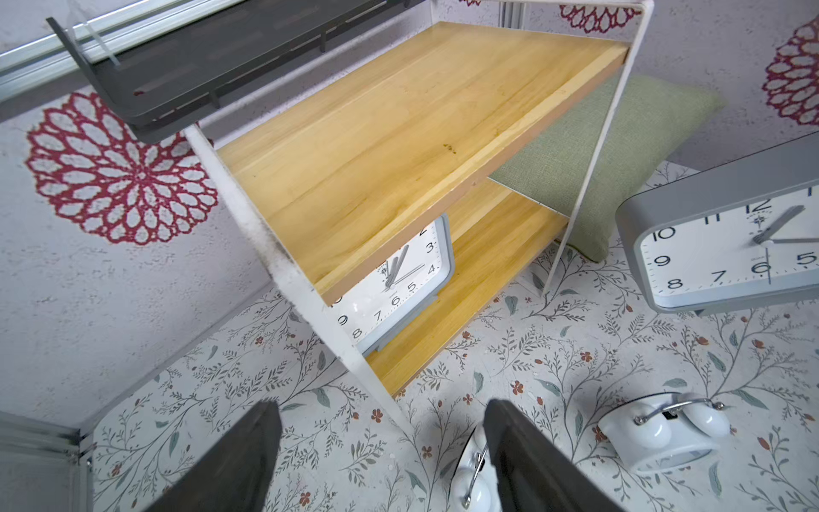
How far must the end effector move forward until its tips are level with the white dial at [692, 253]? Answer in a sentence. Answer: In the pointing direction, the distance still to close between the jaws and the white dial at [692, 253] is 5.0 inches.
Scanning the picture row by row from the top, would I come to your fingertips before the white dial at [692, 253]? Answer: No.
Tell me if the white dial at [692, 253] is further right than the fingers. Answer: Yes
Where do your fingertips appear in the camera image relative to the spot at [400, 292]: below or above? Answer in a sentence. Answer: In the camera image, the fingertips are below the spot at [400, 292].
